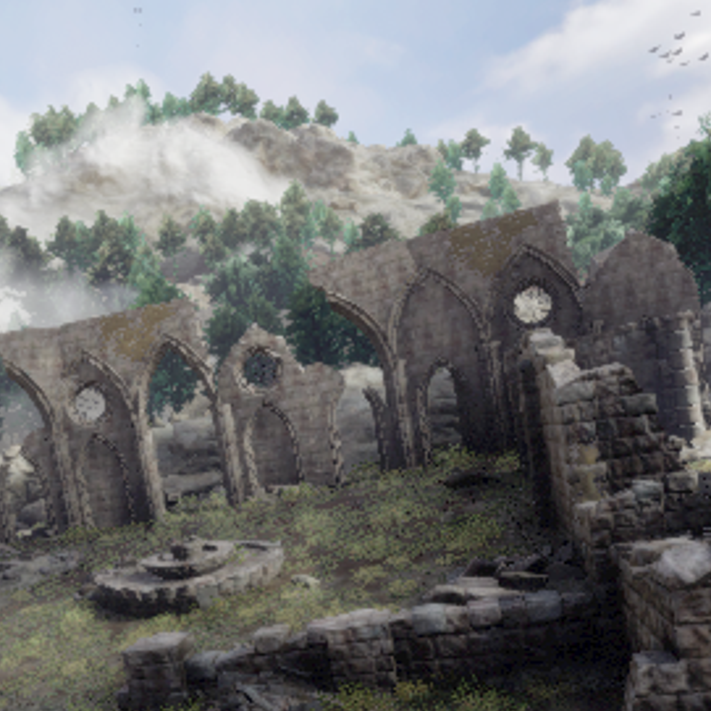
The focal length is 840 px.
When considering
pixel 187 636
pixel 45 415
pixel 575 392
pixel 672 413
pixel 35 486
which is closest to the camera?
pixel 187 636

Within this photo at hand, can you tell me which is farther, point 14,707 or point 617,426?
point 617,426

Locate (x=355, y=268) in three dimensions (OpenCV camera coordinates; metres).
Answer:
(-0.27, -3.45, 39.03)

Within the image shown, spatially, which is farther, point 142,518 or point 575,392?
point 142,518

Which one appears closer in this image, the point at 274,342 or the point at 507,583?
the point at 507,583

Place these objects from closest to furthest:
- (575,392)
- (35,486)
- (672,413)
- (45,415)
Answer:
(575,392) < (672,413) < (45,415) < (35,486)

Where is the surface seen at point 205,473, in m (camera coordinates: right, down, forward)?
(-9.42, 7.45, 51.80)

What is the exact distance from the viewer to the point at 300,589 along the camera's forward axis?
24.2 meters

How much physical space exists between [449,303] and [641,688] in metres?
27.7

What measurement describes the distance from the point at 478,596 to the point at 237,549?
11.4 m

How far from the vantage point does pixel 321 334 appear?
212 ft

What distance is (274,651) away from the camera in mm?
17311

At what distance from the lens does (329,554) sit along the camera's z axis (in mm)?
26873

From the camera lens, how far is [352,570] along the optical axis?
973 inches

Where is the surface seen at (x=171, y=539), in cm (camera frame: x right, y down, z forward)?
(-743, 743, 3279)

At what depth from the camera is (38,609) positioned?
25.6m

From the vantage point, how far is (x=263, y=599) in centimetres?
2360

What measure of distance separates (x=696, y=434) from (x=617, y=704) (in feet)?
54.6

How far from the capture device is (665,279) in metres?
37.5

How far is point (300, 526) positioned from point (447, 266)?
14.0 m

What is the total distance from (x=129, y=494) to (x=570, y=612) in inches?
1013

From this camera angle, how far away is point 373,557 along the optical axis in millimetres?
25719

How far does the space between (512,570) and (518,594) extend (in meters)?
1.26
